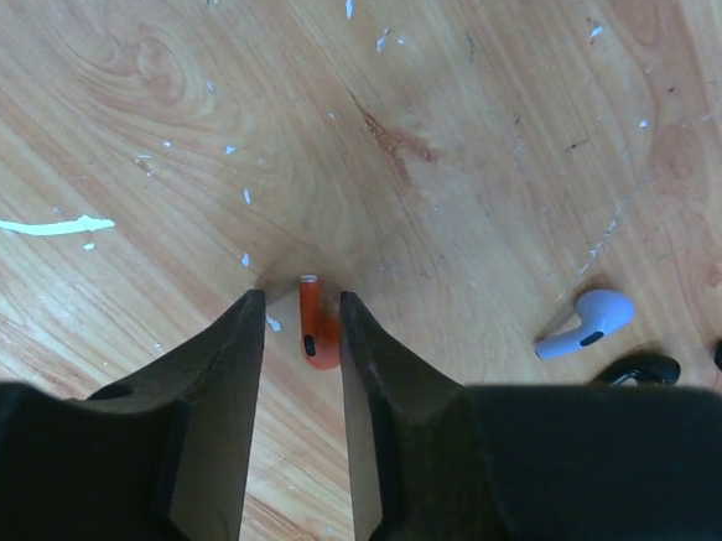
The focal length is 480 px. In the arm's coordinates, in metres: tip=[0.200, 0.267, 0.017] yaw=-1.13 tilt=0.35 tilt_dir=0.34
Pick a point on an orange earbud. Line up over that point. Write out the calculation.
Orange earbud: pixel (321, 329)
Going straight down, the gripper lands at: (301, 302)
Error right in the picture: about 0.006 m
Error up in the picture: about -0.011 m
Picture right, in the arm's axes = (cos(yaw), sin(yaw)) = (cos(-1.13), sin(-1.13)) = (0.427, -0.904)
Picture up, in the arm's axes = (-sin(yaw), cos(yaw)) = (0.904, 0.427)
Move = error right * picture right + error up * picture up = 0.006 * (0.427, -0.904) + (-0.011) * (0.904, 0.427) = (-0.007, -0.010) m
Target = tip + move = (0.200, 0.267) + (-0.007, -0.010) = (0.193, 0.257) m
Distance to move = sqrt((-0.007)^2 + (-0.010)^2) = 0.012 m
Already lined up (within 0.02 m)? 0.012 < 0.02, so yes
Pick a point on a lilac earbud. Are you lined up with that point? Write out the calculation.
Lilac earbud: pixel (604, 311)
Going straight down, the gripper lands at: (301, 302)
Error right in the picture: about 0.092 m
Error up in the picture: about 0.001 m
Picture right, in the arm's axes = (cos(yaw), sin(yaw)) = (cos(-1.13), sin(-1.13)) = (0.427, -0.904)
Picture up, in the arm's axes = (-sin(yaw), cos(yaw)) = (0.904, 0.427)
Move = error right * picture right + error up * picture up = 0.092 * (0.427, -0.904) + 0.001 * (0.904, 0.427) = (0.040, -0.083) m
Target = tip + move = (0.200, 0.267) + (0.040, -0.083) = (0.240, 0.184) m
Distance to move = sqrt(0.040^2 + (-0.083)^2) = 0.092 m
Lined up (within 0.02 m)? 0.092 >= 0.02, so no
